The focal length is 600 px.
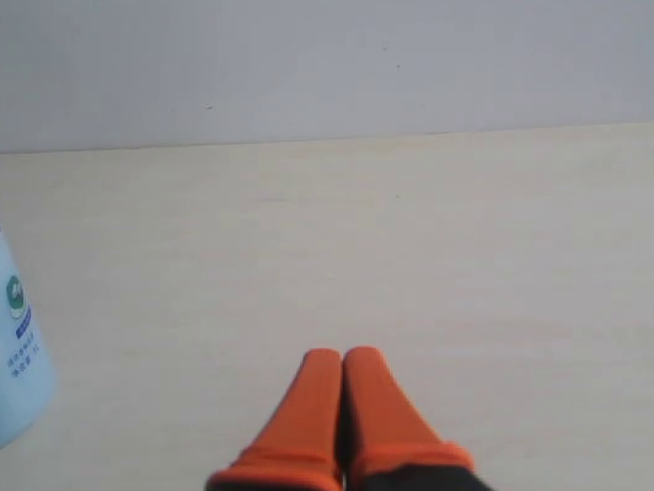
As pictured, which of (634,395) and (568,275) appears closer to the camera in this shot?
(634,395)

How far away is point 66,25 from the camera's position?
62.0 cm

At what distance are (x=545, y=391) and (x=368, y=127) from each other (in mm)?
396

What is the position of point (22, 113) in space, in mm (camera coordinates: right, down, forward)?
(-335, -145, 673)

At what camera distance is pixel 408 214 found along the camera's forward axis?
1.764 feet

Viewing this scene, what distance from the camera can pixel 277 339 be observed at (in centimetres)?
41.1

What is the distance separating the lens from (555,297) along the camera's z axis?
17.03 inches

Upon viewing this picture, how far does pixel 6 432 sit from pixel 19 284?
8.3 centimetres

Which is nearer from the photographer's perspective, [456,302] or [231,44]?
[456,302]

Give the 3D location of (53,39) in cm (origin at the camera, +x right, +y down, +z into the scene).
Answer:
(-28.2, -21.2, 62.8)

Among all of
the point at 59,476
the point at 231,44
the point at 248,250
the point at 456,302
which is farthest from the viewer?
the point at 231,44

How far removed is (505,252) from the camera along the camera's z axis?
0.482m

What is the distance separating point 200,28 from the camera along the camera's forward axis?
623 mm

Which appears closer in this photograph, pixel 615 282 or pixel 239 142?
pixel 615 282

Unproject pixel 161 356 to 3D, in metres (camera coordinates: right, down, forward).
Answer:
(-0.108, 0.072, 0.401)

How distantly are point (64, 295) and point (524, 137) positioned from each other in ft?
1.591

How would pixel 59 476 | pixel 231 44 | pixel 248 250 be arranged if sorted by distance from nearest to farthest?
1. pixel 59 476
2. pixel 248 250
3. pixel 231 44

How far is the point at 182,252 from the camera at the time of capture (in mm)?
505

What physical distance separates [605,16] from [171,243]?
0.484 meters

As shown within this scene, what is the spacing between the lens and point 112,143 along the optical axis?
693 millimetres

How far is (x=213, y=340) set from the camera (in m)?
0.412

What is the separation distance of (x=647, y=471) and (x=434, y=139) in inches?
16.83

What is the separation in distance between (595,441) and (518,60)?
0.434 meters
